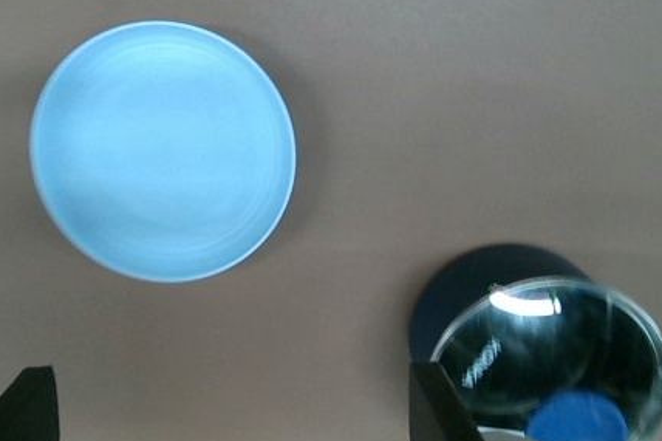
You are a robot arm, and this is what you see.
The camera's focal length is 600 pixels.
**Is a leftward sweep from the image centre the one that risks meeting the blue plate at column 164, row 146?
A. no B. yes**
B. yes

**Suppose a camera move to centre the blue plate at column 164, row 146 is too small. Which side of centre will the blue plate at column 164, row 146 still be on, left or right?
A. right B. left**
B. left

